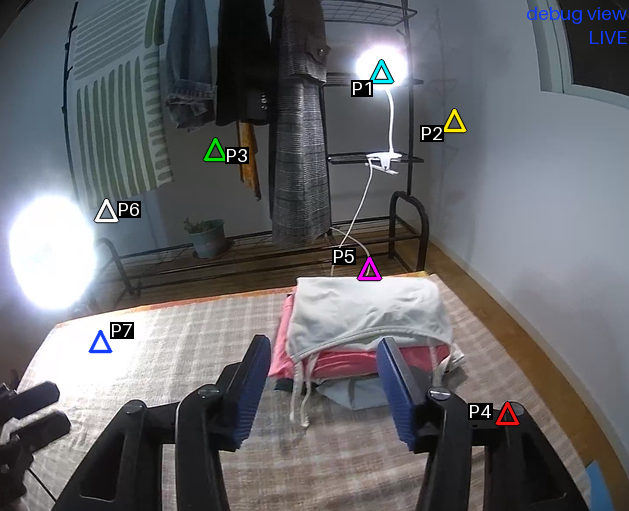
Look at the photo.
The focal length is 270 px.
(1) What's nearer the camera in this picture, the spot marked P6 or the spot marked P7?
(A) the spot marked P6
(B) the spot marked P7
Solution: B
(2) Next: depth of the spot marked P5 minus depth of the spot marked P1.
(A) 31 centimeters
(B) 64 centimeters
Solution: B
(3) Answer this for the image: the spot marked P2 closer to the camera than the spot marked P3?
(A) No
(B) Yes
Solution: B
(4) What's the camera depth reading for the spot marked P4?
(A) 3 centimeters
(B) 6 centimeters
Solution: B
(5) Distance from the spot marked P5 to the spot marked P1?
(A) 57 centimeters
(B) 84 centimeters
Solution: B
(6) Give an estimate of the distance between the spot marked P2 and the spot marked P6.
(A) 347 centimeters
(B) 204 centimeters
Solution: B
